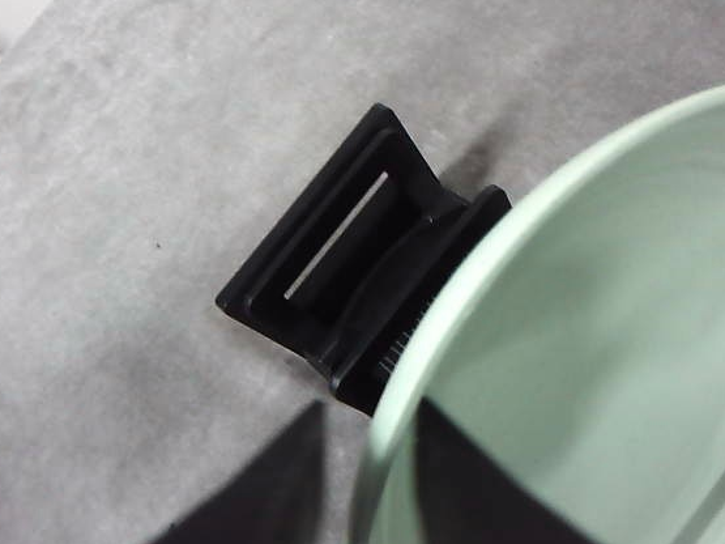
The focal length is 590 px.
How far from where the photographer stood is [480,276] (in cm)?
9.5

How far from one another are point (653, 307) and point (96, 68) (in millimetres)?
498

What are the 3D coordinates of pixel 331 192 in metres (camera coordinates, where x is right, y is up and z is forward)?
(-0.014, 0.034, 0.254)

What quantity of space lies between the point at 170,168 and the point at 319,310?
0.203 m

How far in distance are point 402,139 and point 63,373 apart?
0.277m

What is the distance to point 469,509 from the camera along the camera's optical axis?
7.8 cm

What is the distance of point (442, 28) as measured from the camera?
14.36 inches

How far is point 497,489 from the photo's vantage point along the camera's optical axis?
83mm

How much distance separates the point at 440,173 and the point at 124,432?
0.238 m

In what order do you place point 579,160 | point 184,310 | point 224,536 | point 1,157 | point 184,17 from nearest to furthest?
point 224,536 < point 579,160 < point 184,310 < point 184,17 < point 1,157

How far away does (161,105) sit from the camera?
1.477 feet

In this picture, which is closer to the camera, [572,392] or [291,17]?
[572,392]

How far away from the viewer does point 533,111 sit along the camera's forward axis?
317mm

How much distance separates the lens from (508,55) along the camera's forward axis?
0.337 metres

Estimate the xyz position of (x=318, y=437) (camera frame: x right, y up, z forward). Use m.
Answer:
(-0.008, -0.029, 0.104)

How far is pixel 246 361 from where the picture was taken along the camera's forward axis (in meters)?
0.333

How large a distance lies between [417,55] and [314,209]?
0.163 metres

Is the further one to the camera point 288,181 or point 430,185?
point 288,181

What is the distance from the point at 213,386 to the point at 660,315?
0.823 feet

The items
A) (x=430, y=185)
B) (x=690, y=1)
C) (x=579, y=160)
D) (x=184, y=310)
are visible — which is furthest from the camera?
(x=184, y=310)

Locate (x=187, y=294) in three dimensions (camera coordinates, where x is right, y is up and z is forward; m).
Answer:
(-0.109, -0.014, 0.369)

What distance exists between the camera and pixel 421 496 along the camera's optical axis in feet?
0.350

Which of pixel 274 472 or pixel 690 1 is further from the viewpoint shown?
pixel 690 1
